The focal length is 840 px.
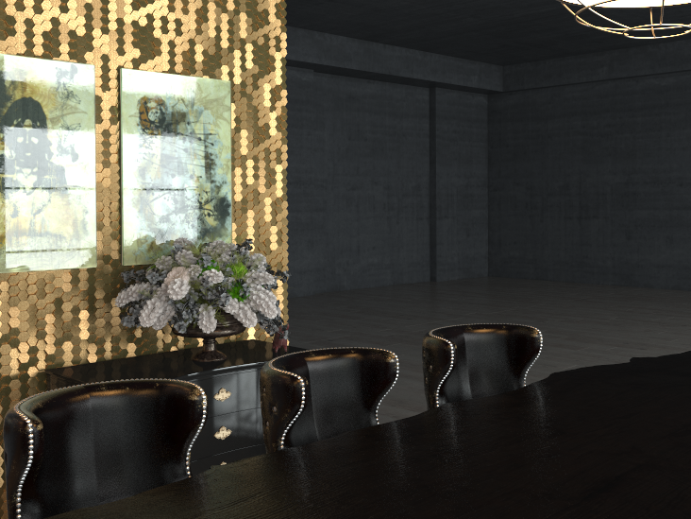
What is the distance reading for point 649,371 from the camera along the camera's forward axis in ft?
10.4

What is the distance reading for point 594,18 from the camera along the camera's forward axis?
40.4 ft

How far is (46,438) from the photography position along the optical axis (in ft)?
6.84

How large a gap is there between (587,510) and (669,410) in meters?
0.94

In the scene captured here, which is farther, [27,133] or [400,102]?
[400,102]

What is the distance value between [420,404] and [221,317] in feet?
8.75

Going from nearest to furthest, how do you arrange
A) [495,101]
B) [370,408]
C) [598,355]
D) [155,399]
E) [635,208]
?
1. [155,399]
2. [370,408]
3. [598,355]
4. [635,208]
5. [495,101]

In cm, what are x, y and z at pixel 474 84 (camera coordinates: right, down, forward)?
(253, -343, 1617)

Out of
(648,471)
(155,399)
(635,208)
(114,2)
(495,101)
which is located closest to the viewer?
(648,471)

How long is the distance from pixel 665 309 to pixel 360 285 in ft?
18.0

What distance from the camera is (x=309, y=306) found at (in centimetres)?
1275

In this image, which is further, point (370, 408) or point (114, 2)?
point (114, 2)

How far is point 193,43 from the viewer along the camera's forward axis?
4.90 metres

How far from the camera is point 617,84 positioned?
15.1 metres

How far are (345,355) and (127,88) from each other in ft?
8.35

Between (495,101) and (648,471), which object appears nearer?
(648,471)

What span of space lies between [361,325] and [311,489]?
8.81 metres

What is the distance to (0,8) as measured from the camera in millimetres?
4158

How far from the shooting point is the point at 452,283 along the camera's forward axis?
16.2m

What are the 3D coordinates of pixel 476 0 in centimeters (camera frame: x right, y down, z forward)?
(179, -355, 1126)

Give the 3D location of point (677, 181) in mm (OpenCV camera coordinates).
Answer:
(5819, -1352, 14345)

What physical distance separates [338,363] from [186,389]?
617mm

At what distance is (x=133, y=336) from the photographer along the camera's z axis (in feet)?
15.5
